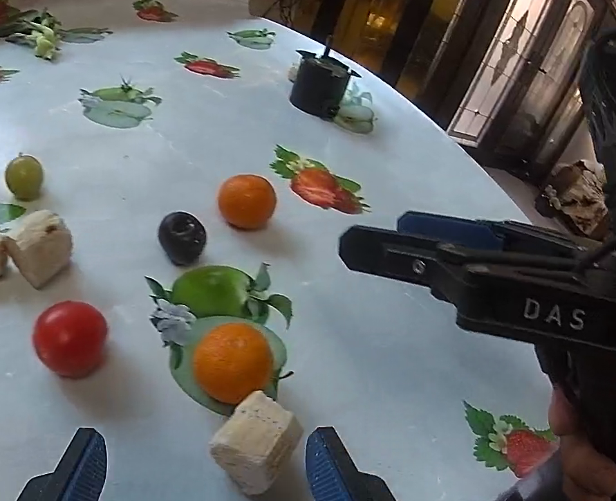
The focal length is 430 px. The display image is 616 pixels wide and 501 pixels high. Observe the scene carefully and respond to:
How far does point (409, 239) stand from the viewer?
157 millimetres

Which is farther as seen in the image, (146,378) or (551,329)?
(146,378)

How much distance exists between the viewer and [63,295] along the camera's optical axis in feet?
0.601

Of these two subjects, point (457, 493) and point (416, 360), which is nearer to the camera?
point (457, 493)

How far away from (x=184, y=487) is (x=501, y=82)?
10.209 ft

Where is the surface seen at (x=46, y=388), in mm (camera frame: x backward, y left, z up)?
(-146, 108, -56)

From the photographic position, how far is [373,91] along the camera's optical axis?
504 mm

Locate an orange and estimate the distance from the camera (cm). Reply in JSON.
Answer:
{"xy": [234, 360], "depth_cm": 16.4}

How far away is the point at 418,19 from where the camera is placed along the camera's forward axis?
4.487ft

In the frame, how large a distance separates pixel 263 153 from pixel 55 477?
12.19 inches

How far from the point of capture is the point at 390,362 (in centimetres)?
23.4

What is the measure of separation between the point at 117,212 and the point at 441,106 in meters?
2.430

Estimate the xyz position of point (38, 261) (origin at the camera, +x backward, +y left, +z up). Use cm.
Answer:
(-16.5, 12.1, -0.1)

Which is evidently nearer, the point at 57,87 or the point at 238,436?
the point at 238,436

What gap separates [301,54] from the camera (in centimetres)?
44.8

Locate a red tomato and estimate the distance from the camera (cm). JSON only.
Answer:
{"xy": [69, 338], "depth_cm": 14.4}

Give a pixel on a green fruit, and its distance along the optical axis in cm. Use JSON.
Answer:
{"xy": [24, 175], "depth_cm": 21.2}

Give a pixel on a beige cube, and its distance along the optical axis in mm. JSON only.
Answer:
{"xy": [258, 443], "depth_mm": 141}

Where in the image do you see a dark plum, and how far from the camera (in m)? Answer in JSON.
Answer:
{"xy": [182, 237], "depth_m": 0.214}

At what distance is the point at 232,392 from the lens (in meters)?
0.164

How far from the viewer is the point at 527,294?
0.369ft

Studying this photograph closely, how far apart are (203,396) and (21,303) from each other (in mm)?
101
